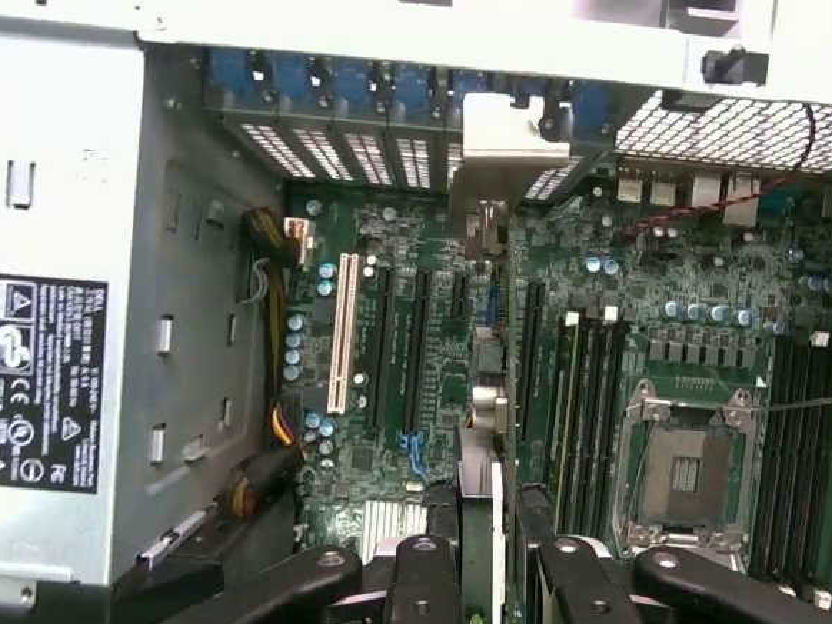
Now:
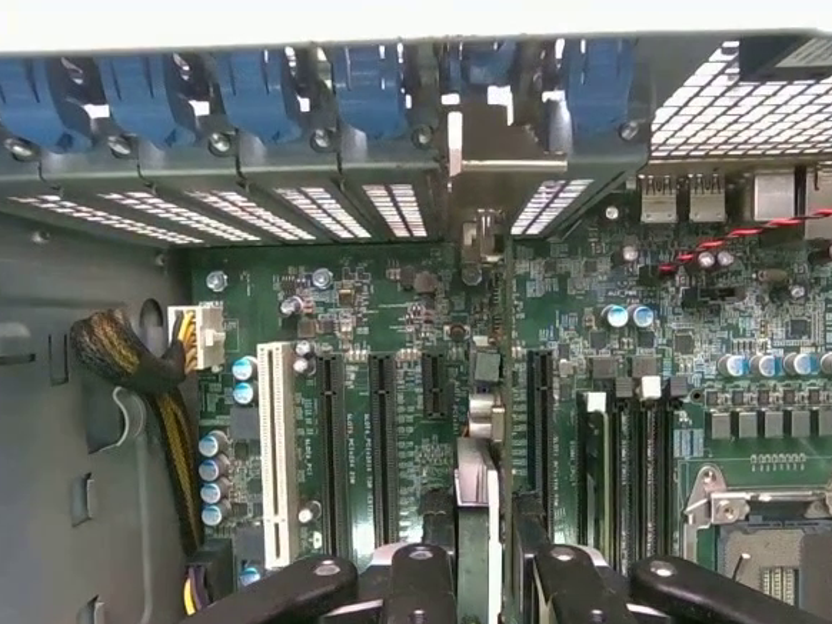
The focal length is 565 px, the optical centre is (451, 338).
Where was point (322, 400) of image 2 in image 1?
[380, 299]
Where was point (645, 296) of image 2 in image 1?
[614, 254]
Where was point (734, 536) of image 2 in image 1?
[658, 431]
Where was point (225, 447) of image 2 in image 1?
[304, 327]
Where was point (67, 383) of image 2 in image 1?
[233, 251]
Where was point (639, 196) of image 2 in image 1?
[617, 182]
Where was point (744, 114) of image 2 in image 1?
[680, 131]
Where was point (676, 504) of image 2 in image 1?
[620, 405]
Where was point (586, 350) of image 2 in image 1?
[569, 288]
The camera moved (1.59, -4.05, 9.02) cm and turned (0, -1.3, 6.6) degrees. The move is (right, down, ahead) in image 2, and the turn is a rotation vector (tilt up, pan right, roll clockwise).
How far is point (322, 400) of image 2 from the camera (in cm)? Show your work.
Same point in image 1: (380, 299)
Lens distortion: small
Corrected for the turn = (380, 299) rotated by (0, 1.3, -6.6) degrees = (389, 307)
Parallax in y = 307 - 400 = -93 px
Pixels from centre = 307 - 338 = -31 px
Depth = (focal length * move down - pixels from centre * move ahead) / parallax = (565 * (-4.05) - (-31) * 9.02) / (-93) = (-2288.25 - (-279.62)) / (-93) = -2008.63 / (-93) = 21.6 cm
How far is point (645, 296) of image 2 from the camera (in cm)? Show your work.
Same point in image 1: (614, 254)
Lens distortion: small
Corrected for the turn = (614, 254) rotated by (0, 1.3, -6.6) degrees = (617, 234)
Parallax in y = 234 - 296 = -62 px
Pixels from centre = 234 - 338 = -104 px
Depth = (focal length * move down - pixels from centre * move ahead) / parallax = (565 * (-4.05) - (-104) * 9.02) / (-62) = (-2288.25 - (-938.08)) / (-62) = -1350.17 / (-62) = 21.8 cm
